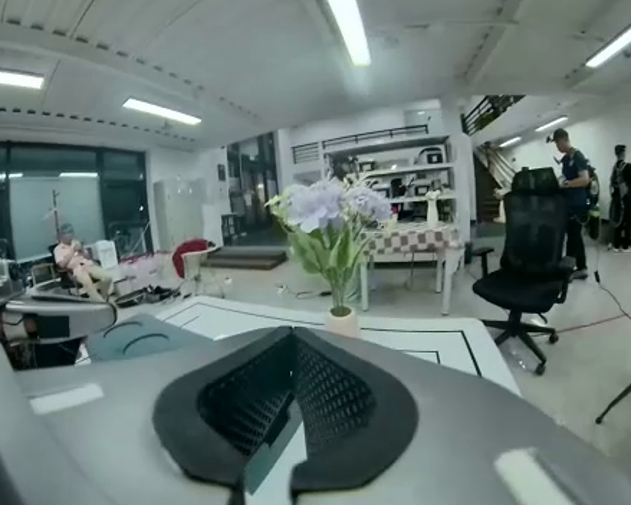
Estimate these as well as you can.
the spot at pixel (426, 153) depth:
2.74 m
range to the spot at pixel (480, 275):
2.47 m
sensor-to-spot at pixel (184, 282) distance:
3.19 m
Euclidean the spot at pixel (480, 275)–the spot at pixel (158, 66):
4.72 m
